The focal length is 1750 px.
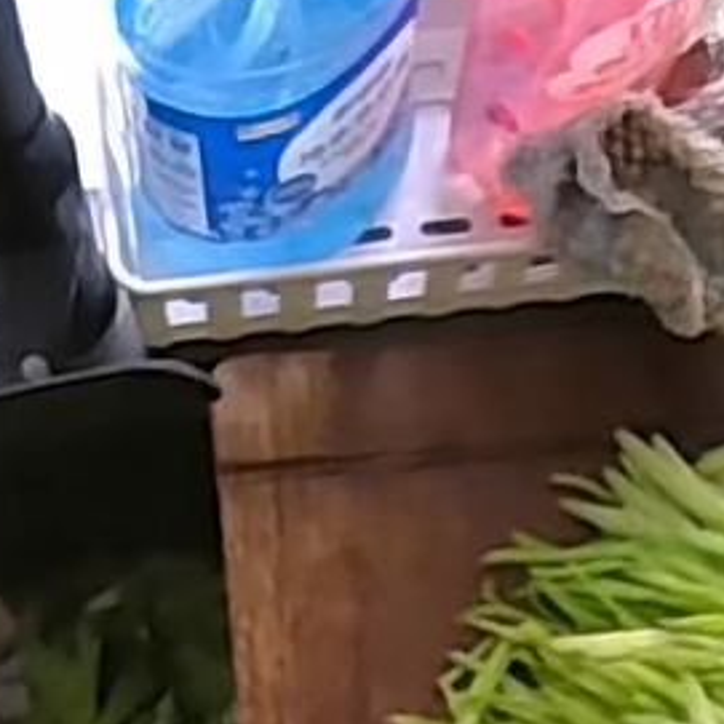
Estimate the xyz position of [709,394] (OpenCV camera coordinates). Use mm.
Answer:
(120, 11, 606)

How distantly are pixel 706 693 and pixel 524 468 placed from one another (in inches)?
3.82

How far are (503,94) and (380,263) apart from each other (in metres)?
0.072

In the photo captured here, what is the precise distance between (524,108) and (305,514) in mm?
152

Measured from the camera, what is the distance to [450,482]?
1.930 feet

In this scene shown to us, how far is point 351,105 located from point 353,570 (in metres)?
0.153

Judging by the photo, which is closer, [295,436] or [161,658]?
[295,436]

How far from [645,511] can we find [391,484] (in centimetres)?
8.5

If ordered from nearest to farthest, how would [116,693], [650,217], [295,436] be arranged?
[650,217], [295,436], [116,693]

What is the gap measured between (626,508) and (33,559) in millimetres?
292

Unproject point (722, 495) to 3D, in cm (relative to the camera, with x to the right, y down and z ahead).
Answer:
(11.9, 4.4, 57.8)

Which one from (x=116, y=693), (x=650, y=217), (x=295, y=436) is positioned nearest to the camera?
(x=650, y=217)

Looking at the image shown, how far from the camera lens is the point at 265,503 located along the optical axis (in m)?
0.583

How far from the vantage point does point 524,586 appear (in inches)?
22.36

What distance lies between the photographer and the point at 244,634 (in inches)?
22.35

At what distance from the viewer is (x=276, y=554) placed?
0.576 m

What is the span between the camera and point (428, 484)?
1.926 ft

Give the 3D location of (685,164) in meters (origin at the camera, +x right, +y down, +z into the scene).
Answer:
(0.098, -0.060, 0.530)

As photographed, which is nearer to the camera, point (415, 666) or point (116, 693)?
point (415, 666)

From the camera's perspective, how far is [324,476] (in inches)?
23.13

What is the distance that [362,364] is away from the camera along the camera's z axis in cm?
60.4

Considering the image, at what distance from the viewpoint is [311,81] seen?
0.493m

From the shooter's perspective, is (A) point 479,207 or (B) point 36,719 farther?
(B) point 36,719
